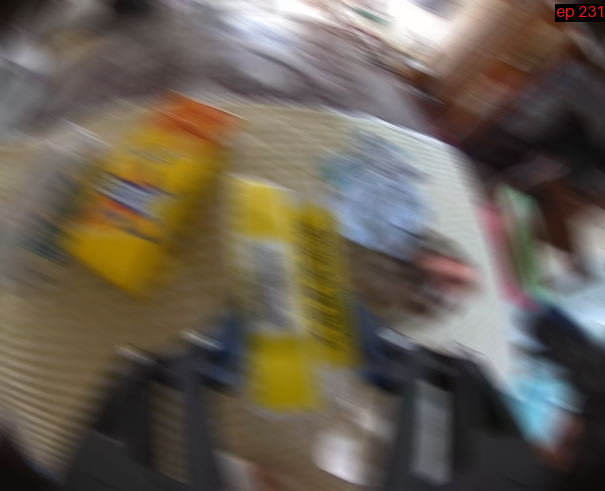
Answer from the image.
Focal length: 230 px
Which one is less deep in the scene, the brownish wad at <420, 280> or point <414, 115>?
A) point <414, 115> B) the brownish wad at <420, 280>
B
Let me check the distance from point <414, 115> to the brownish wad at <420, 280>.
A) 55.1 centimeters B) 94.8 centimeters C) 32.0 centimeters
C
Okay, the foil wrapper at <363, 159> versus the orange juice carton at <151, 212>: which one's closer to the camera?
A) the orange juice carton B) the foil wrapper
A
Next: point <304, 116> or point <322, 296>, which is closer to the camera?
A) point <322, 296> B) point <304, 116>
A
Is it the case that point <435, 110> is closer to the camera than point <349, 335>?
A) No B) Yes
A
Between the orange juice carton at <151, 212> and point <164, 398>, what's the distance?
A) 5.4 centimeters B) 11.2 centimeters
B
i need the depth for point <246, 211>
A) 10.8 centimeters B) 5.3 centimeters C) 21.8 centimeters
A
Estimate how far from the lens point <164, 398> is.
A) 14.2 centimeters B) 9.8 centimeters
B
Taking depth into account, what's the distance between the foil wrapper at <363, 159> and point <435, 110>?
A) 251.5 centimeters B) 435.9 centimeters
A
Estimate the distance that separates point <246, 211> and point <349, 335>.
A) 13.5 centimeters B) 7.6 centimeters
B
